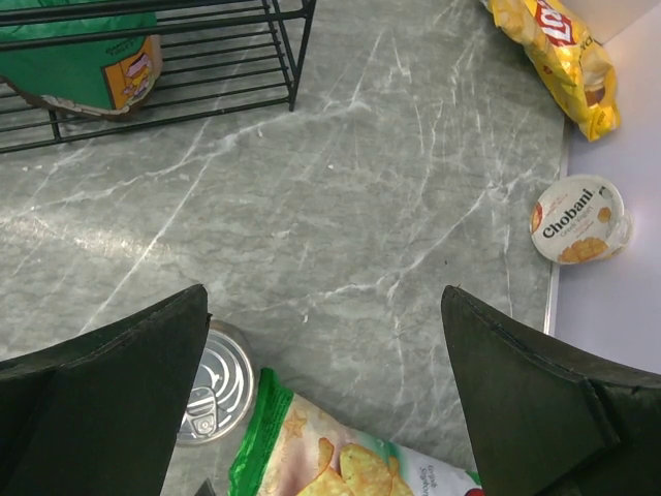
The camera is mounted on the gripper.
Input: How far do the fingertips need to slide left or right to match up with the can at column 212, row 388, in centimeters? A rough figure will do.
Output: 8 centimeters left, approximately.
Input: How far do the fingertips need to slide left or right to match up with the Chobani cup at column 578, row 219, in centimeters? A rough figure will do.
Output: 25 centimeters right, approximately.
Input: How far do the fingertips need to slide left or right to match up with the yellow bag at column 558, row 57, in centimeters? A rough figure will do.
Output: 22 centimeters right, approximately.
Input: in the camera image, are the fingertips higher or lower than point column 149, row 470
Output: In the camera image, the fingertips appear higher than point column 149, row 470.
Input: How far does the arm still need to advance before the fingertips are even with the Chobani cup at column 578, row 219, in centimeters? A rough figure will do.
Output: 21 centimeters in the pointing direction.
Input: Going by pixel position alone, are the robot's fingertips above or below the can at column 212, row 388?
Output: In the shot, the robot's fingertips are above the can at column 212, row 388.
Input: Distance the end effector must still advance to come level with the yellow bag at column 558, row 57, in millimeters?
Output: Around 324 millimeters to go.
